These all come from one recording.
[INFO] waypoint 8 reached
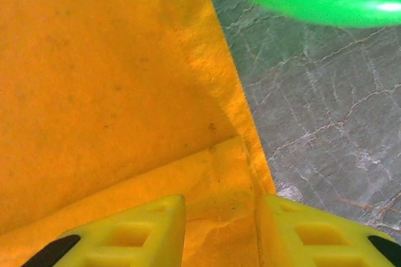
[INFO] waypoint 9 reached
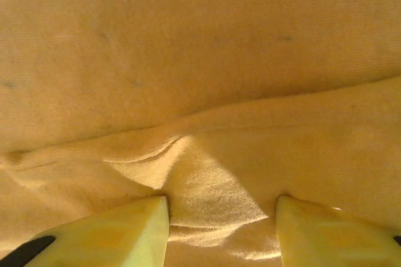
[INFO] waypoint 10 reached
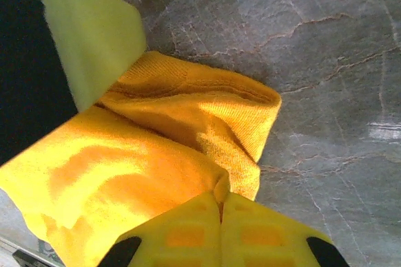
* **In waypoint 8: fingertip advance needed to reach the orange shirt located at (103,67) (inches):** 2.1
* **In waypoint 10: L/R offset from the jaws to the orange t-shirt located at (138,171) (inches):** 1.5 to the left
